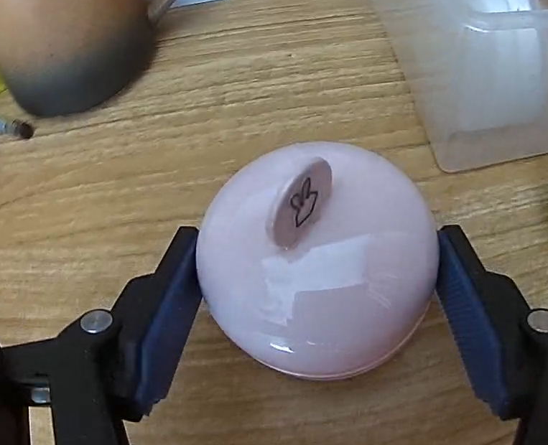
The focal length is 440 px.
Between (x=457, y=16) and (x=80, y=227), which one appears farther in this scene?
(x=80, y=227)

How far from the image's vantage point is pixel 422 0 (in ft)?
0.40

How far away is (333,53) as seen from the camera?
198 millimetres

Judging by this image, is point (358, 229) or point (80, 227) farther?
point (80, 227)

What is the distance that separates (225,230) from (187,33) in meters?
0.16

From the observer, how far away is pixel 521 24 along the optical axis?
91 millimetres

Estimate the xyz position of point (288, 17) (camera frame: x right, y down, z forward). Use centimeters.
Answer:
(0.6, -10.8, 21.6)

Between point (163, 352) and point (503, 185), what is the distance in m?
0.13

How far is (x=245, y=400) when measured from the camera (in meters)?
0.13

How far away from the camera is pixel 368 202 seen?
0.330 feet

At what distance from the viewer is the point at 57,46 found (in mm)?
159

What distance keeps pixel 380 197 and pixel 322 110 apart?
8.8 cm

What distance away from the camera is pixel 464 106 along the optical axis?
12.4 centimetres

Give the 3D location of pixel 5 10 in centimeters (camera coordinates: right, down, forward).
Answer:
(-11.1, -7.6, 13.8)

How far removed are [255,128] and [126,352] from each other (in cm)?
12.1

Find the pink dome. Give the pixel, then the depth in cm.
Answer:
(319,253), 9.4 cm

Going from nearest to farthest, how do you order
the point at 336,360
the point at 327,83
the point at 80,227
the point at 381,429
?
the point at 336,360, the point at 381,429, the point at 80,227, the point at 327,83

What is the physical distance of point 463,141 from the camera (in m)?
0.14
